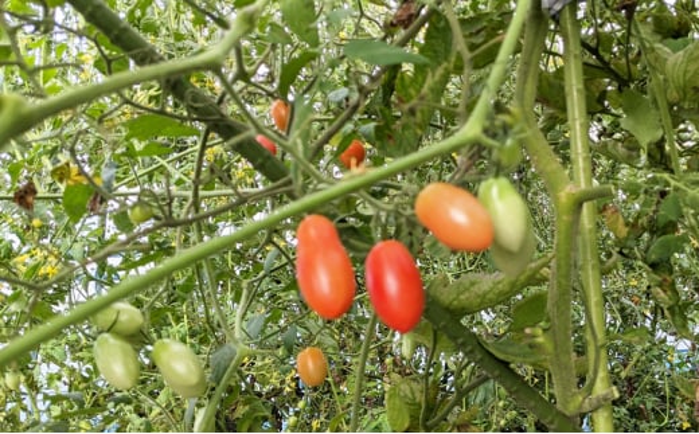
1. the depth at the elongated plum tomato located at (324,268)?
0.608 m
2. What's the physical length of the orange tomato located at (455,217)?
0.038 m
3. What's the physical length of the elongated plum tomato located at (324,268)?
0.048 m
